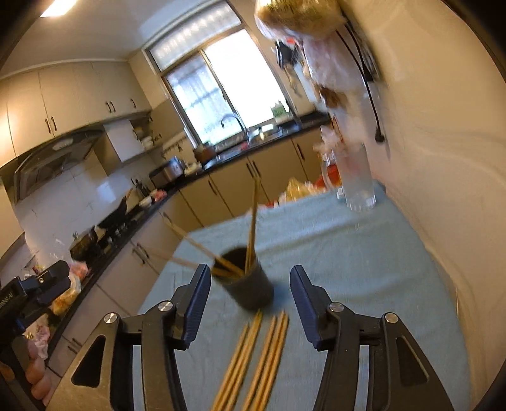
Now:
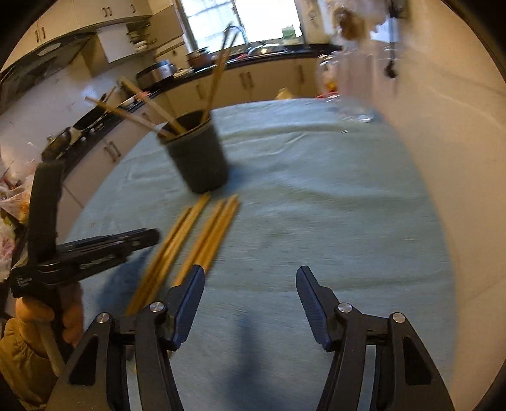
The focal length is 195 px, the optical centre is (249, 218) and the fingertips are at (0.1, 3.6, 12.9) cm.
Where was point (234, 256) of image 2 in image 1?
[293, 357]
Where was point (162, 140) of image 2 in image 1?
[219, 280]
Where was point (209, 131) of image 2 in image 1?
[259, 267]
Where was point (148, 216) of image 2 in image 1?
[212, 333]
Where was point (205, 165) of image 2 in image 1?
[257, 292]
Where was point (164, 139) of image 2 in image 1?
[222, 279]
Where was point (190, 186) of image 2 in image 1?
[243, 306]
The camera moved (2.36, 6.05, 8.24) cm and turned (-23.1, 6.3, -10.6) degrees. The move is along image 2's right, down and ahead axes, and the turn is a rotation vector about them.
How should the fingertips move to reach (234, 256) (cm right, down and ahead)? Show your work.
Same point in image 1: (293, 357)
Lens distortion: too large to triangulate
Depth ≈ 20.0 cm
Right of the camera = (x - centre x) · depth / focal length = (234 - 249) · 20.0 / 195 = -1.5 cm
Down from the camera = (y - centre y) · depth / focal length = (256 - 218) · 20.0 / 195 = 3.9 cm
From the fingertips = (right, down, depth) - fingertips = (-1.5, 3.9, 20.0) - (0.1, 3.6, 12.9) = (-1.6, 0.3, 7.1) cm
If I closed now, would that point be between the fingertips? no
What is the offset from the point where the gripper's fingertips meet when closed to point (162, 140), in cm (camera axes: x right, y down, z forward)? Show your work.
Same point in image 1: (219, 280)
Lens distortion: too large to triangulate
Depth ≈ 20.9 cm
Right of the camera ≈ -10.7 cm
Down from the camera ≈ -9.6 cm
From the fingertips = (right, down, depth) - fingertips = (-10.7, -9.6, 20.9) - (0.1, 3.6, 12.9) = (-10.8, -13.2, 8.0) cm
If I closed now, would that point be between the fingertips? no
